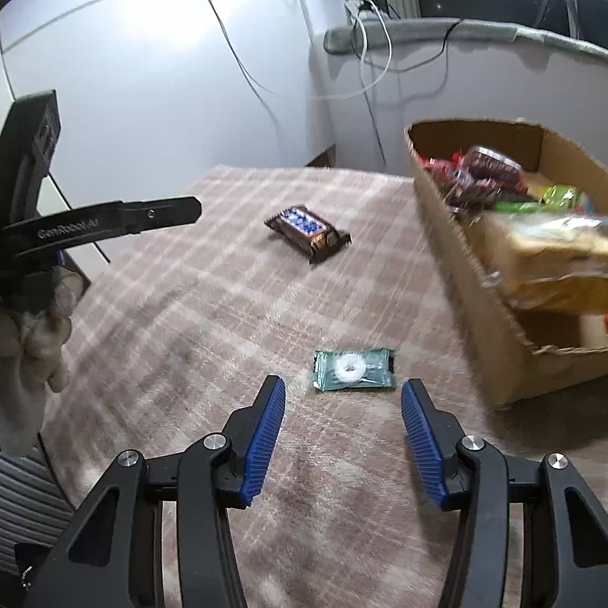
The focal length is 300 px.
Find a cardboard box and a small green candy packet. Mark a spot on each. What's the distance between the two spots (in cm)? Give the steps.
Cardboard box: at (518, 364), depth ≈ 9.9 cm
Small green candy packet: at (337, 369), depth ≈ 16.6 cm
Difference in the image plane ≈ 7.1 cm
Depth difference = 16.6 - 9.9 = 6.7 cm
Total distance = √(difference in the image plane² + depth difference²) = √(7.1² + 6.7²) = 9.8 cm
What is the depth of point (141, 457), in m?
0.063
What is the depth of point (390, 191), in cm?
27.8
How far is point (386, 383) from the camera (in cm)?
15.6
